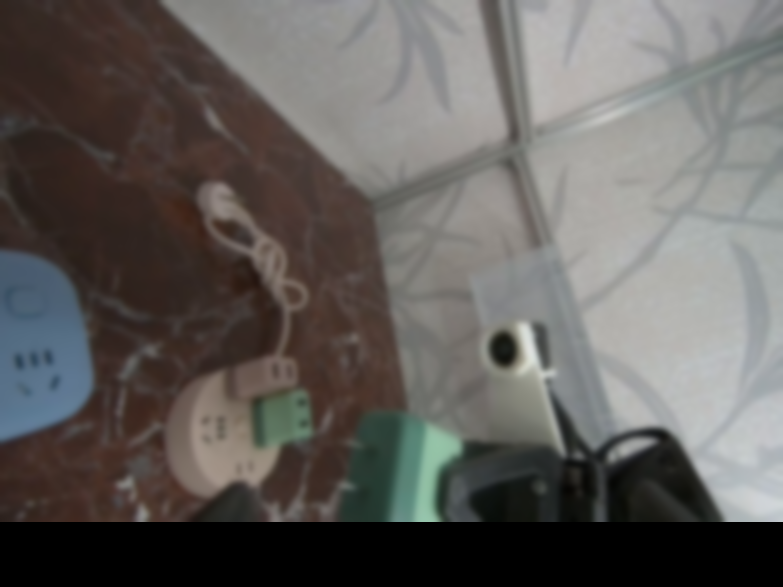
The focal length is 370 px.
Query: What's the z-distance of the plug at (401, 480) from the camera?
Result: I'd say 13.3 cm.
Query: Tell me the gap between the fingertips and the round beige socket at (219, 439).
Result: Around 29.1 cm, I'd say.
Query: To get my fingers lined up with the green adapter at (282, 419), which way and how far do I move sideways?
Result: Just about 14.5 cm left.
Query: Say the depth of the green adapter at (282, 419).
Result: Looks like 33.5 cm.
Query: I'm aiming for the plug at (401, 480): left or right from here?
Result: Left.
